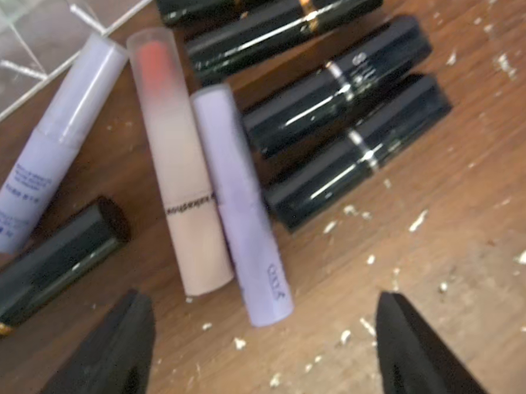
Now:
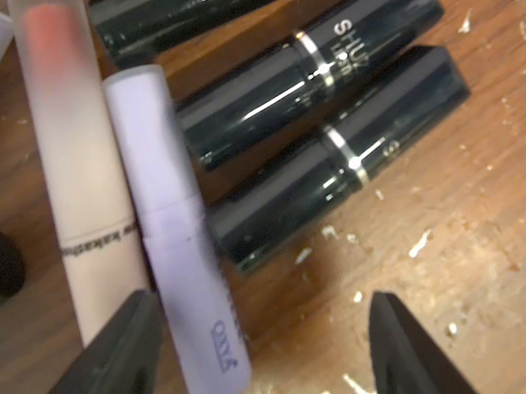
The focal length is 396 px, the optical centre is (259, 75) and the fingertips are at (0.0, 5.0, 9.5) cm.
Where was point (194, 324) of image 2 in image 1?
[254, 265]
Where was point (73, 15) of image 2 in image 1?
[170, 50]
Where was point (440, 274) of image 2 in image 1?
[434, 244]
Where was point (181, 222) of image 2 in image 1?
[244, 194]
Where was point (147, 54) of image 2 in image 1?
[221, 76]
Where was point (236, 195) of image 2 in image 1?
[283, 177]
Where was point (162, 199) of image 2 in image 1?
[231, 178]
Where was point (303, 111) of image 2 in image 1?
[331, 117]
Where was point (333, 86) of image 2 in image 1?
[352, 100]
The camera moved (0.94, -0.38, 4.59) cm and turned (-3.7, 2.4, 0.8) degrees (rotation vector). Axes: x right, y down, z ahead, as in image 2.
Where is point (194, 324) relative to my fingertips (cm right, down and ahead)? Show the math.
Match in image 1: (254, 265)
Lens distortion: small
Corrected for the turn = (254, 265) rotated by (3.7, -2.4, -0.8) degrees = (240, 235)
Shift in y = 235 - 324 = -89 px
Pixels from centre = 235 - 75 = 160 px
Depth = (focal length * move down - pixels from centre * move ahead) / shift = (396 * (-0.38) - 160 * 4.59) / (-89) = (-150.48 - 734.4) / (-89) = -884.88 / (-89) = 9.9 cm
Right of the camera ~ -1.6 cm
Down from the camera ~ 5.8 cm
From the fingertips = (right, down, depth) - fingertips = (-1.6, 5.8, 9.9) - (0.0, 5.0, 9.5) = (-1.6, 0.8, 0.4) cm
Between the fingers? yes
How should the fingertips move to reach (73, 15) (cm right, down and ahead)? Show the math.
Match in image 1: (170, 50)
Lens distortion: small
Corrected for the turn = (170, 50) rotated by (3.7, -2.4, -0.8) degrees = (151, 25)
Shift in x = 151 - 73 = 78 px
Pixels from centre = 151 - 259 = -108 px
Depth = (focal length * move right - pixels from centre * move ahead) / shift = (396 * 0.94 - (-108) * 4.59) / 78 = (372.24 - (-495.72)) / 78 = 867.96 / 78 = 11.1 cm
Right of the camera = (x - centre x) * depth / focal length = (73 - 259) * 11.1 / 396 = -5.2 cm
Down from the camera = (y - centre y) * depth / focal length = (15 - 75) * 11.1 / 396 = -1.7 cm
From the fingertips = (right, down, depth) - fingertips = (-5.2, -1.7, 11.1) - (0.0, 5.0, 9.5) = (-5.2, -6.7, 1.6) cm
Between the fingers? no
